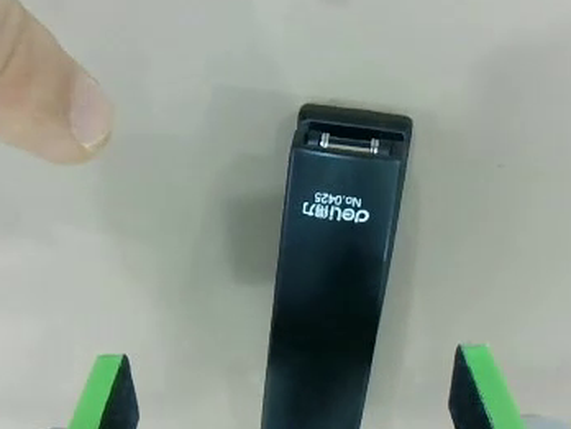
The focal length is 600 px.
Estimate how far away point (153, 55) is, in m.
0.173
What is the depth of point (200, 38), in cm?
16.8
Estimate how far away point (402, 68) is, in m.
0.161
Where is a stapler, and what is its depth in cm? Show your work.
Position in the image: (333, 314)
Opposite edges: (273, 305), (379, 320)
Size in pixels = √((379 - 273)² + (320 - 305)²) = 107 px
True size ≈ 2.7 cm
Distance from the camera = focal length × true size / size in pixels = 600 × 2.7 / 107 = 15.1 cm
